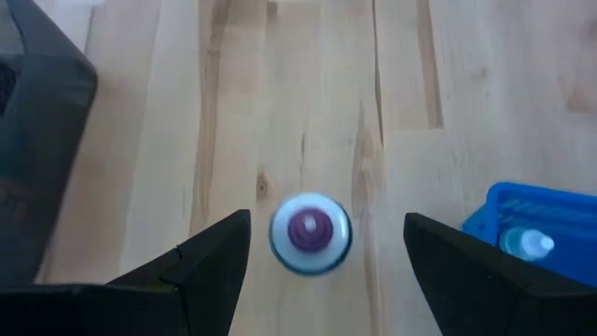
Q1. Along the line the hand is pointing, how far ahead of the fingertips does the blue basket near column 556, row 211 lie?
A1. Close to 0.044 m.

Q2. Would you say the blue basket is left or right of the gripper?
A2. My answer: right.

